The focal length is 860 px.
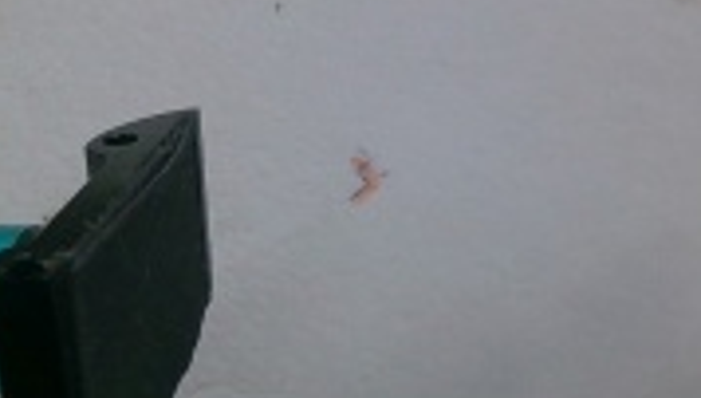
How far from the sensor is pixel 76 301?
72 mm

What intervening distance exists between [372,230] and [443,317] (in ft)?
0.075

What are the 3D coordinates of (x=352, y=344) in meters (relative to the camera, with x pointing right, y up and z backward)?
(0.001, -0.026, -0.157)

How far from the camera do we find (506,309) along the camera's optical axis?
0.522 feet

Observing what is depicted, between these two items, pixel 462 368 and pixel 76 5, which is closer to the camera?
pixel 462 368

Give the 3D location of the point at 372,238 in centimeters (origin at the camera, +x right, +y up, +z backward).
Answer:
(0.4, -0.7, -16.9)

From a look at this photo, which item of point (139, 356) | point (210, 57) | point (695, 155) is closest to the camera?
point (139, 356)

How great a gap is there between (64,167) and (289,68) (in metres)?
0.052

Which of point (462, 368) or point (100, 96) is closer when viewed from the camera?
point (462, 368)

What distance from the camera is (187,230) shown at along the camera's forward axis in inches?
3.87

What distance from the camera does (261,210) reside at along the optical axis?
0.568ft

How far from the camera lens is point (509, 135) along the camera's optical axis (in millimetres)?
180

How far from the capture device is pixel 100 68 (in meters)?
0.197

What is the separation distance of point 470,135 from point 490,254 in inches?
1.12

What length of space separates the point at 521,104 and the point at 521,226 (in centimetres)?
3.1

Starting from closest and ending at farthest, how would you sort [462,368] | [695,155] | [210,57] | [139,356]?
1. [139,356]
2. [462,368]
3. [695,155]
4. [210,57]

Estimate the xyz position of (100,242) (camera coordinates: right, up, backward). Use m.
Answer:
(-0.021, -0.004, -0.076)

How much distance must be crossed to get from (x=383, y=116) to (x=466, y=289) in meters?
0.044

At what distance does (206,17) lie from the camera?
0.669 ft

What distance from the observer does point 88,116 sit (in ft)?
0.620

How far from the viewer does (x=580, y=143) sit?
0.178m

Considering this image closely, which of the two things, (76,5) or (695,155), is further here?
(76,5)

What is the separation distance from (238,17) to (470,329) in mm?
95
